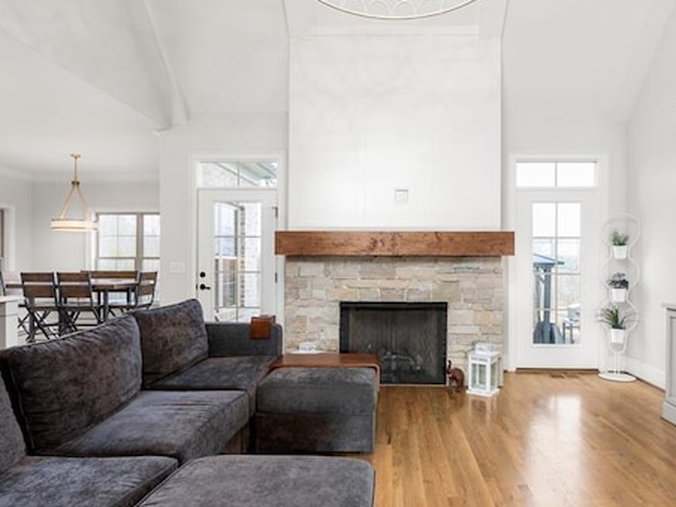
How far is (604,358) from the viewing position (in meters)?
4.16

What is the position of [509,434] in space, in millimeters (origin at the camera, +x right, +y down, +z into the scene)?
(1150, 1211, 2730)

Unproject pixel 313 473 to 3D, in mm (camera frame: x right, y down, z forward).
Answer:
(-73, 701, 1366)

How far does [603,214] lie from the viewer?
4264 millimetres

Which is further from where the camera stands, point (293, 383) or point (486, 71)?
point (486, 71)

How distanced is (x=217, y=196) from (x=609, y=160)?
4.24 meters

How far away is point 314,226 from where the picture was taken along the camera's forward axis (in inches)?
167

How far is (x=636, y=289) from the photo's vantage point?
13.2 feet

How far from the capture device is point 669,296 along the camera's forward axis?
3543 millimetres

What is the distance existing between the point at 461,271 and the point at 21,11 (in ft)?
12.9

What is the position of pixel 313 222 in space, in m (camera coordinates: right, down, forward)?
(-0.22, -0.30, 4.23)

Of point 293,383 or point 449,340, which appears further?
point 449,340

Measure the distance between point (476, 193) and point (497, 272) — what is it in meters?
0.79

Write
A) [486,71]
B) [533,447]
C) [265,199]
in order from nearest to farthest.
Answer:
[533,447] < [486,71] < [265,199]

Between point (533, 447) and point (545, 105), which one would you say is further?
point (545, 105)

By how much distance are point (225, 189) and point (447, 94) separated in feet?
8.42

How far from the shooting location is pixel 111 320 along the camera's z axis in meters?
2.35

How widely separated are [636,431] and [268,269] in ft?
12.1

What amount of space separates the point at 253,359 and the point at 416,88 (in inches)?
114

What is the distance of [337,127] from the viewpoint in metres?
4.21

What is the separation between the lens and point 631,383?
3772 millimetres

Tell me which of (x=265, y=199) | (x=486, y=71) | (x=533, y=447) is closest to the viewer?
(x=533, y=447)

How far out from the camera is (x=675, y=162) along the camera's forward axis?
11.5 ft
